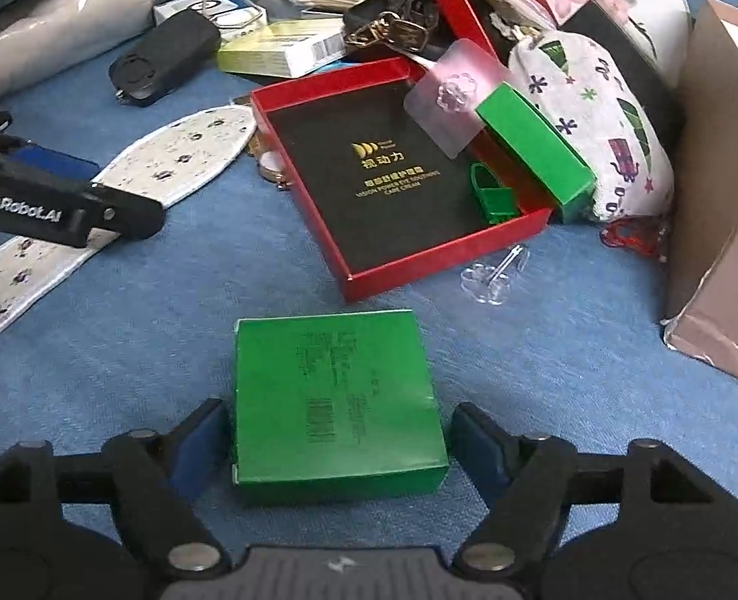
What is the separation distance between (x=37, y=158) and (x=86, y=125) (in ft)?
0.348

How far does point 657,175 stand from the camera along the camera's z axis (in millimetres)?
237

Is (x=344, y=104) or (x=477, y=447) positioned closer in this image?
(x=477, y=447)

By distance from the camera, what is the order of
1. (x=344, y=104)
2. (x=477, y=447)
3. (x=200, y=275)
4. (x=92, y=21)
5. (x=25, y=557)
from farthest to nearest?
(x=92, y=21), (x=344, y=104), (x=200, y=275), (x=477, y=447), (x=25, y=557)

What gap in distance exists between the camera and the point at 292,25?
33.9 centimetres

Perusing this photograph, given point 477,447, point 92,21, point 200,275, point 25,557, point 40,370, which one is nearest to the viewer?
point 25,557

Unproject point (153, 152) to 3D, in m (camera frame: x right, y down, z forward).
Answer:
(-0.124, -0.086, 0.264)

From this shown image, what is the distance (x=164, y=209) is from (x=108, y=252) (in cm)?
3.7

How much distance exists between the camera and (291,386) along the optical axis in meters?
0.135

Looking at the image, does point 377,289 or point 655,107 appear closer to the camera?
point 377,289

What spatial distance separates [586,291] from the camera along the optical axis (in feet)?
0.736

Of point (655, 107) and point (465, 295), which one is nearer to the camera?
point (465, 295)

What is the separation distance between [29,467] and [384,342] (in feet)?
0.334

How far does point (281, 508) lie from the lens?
149mm

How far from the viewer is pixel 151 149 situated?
267 mm

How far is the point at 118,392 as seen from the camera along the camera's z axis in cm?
17.1

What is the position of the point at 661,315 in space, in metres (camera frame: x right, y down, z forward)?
(0.144, 0.008, 0.218)

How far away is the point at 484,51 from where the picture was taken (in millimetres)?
253

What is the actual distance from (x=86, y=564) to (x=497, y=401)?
0.157m

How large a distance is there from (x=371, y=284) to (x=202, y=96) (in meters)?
0.224

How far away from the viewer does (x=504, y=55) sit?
27.4 cm

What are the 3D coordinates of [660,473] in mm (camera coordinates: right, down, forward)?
(55, 32, 78)
